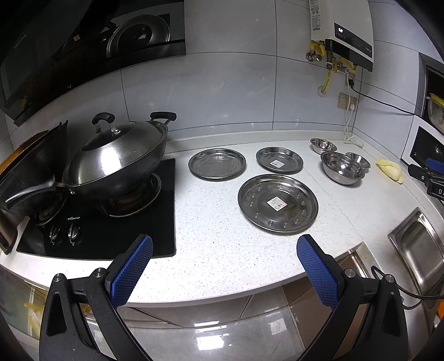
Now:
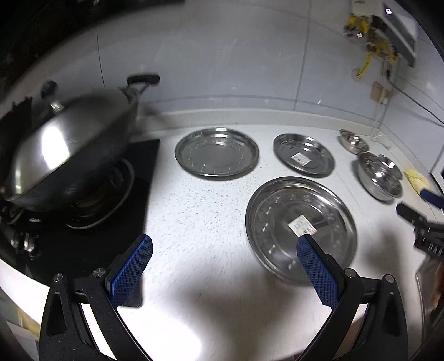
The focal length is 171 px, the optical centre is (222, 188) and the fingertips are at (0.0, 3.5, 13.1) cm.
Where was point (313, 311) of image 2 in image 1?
[290, 250]
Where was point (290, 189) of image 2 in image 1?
[268, 182]
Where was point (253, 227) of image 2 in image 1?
[243, 204]
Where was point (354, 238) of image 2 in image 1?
[316, 208]
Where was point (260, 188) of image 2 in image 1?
[246, 182]
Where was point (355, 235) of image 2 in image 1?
[317, 206]
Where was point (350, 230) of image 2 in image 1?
[314, 204]
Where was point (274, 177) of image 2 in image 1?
[256, 175]
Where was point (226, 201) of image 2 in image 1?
[225, 192]
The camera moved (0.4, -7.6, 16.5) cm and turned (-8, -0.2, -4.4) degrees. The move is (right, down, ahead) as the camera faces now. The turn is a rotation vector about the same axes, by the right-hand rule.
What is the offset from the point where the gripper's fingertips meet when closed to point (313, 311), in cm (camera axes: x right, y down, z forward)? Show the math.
In image 1: (290, 250)
Lens distortion: too large to triangulate
Estimated depth ≈ 16.7 cm
Right of the camera ≈ 12.7 cm
Down from the camera ≈ 17.3 cm
From the fingertips = (right, down, depth) - fingertips = (12.7, 17.3, 16.7) - (0.0, 3.5, 13.1) = (12.7, 13.8, 3.6) cm
If I closed now, would that point be between the fingertips? no
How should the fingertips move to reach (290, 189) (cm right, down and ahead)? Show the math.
In image 1: (268, 182)
Lens distortion: small
Corrected for the turn = (268, 182) rotated by (8, 0.2, 4.4) degrees = (271, 161)
Parallax in y = 161 - 189 = -28 px
Pixels from centre = 161 - 188 = -27 px
Depth = (focal length * move down - pixels from centre * move ahead) / parallax = (171 * (-7.6) - (-27) * 16.5) / (-28) = (-1299.6 - (-445.5)) / (-28) = -854.1 / (-28) = 30.5 cm
Right of the camera ≈ 12.8 cm
Down from the camera ≈ 0.3 cm
From the fingertips = (right, down, depth) - fingertips = (12.8, 0.3, 30.5) - (0.0, 3.5, 13.1) = (12.8, -3.2, 17.4) cm
If I closed now, would that point be between the fingertips? no
